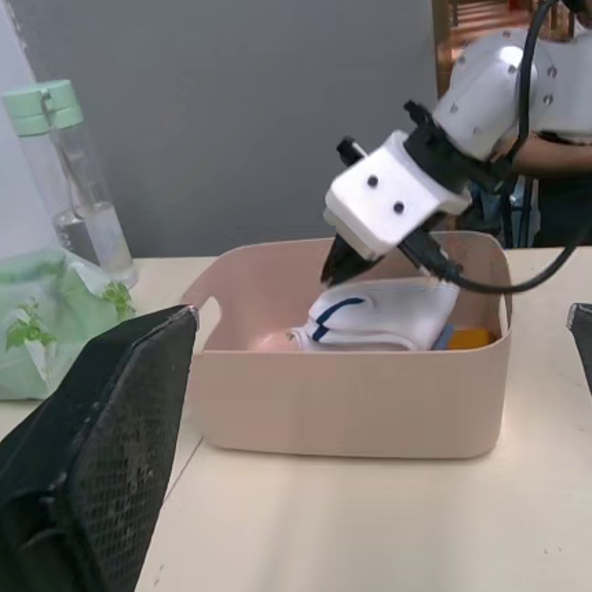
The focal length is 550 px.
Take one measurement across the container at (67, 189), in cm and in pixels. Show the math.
Physical span ≈ 7.0 cm
Edge pixels: (43, 199), (102, 176)
Span in pixels = √((102 − 43)² + (199 − 176)²) = 63 px
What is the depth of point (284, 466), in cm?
37.7
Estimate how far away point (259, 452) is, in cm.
39.4
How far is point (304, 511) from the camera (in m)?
0.341
